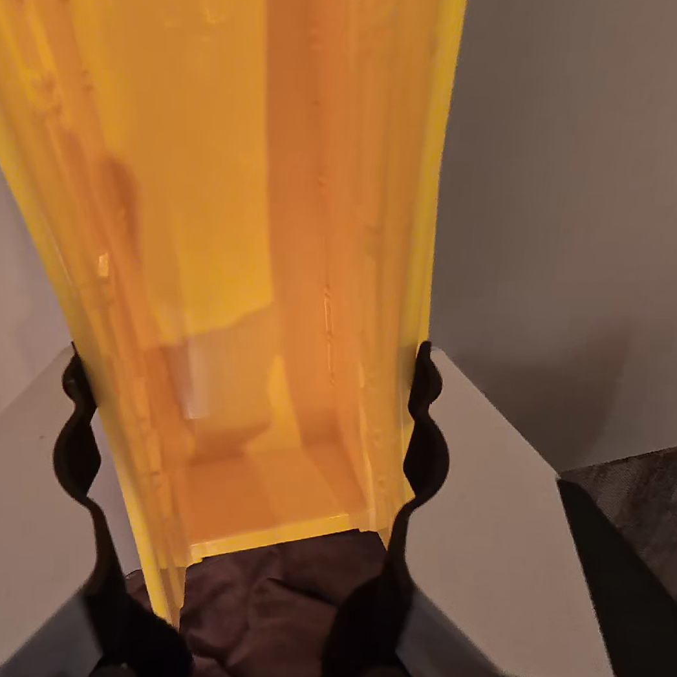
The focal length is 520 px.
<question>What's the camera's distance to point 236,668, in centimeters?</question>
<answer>48.8 centimeters from the camera.</answer>
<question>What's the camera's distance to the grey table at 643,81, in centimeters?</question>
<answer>30.9 centimeters from the camera.</answer>
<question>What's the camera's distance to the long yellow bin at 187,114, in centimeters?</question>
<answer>20.2 centimeters from the camera.</answer>
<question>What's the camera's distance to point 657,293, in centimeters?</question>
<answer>39.0 centimeters from the camera.</answer>
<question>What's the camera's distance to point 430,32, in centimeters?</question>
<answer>12.1 centimeters from the camera.</answer>
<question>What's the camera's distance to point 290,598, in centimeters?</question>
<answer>50.0 centimeters from the camera.</answer>
